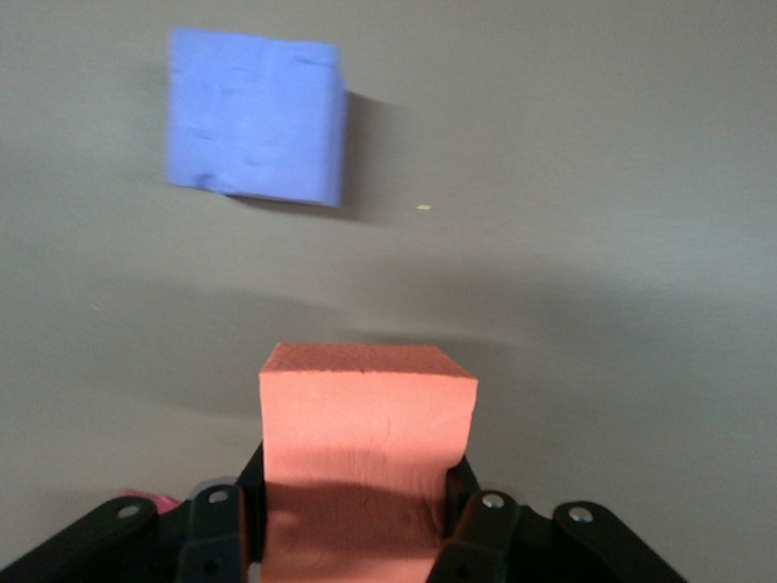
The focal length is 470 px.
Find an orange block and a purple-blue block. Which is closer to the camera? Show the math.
Orange block: pixel (366, 422), depth ≈ 12.4 cm
Purple-blue block: pixel (257, 103), depth ≈ 17.9 cm
Depths: 12.4 < 17.9
Closer to the camera: orange block
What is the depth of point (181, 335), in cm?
25.2
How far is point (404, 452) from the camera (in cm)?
12.6
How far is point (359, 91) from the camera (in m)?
0.23
